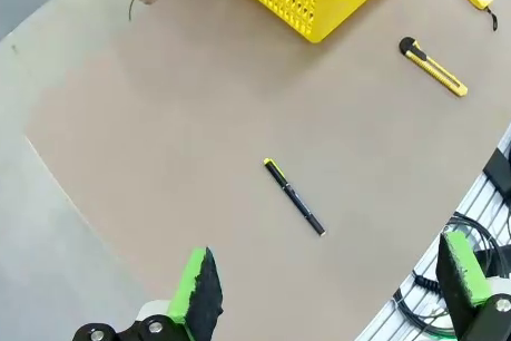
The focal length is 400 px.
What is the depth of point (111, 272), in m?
1.246
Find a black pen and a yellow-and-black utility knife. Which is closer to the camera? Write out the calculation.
Black pen: at (271, 165), depth ≈ 56.3 cm
Yellow-and-black utility knife: at (409, 46), depth ≈ 67.2 cm
Compare the depths: 56.3 < 67.2
Closer: black pen
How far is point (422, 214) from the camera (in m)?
0.579
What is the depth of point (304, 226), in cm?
54.7
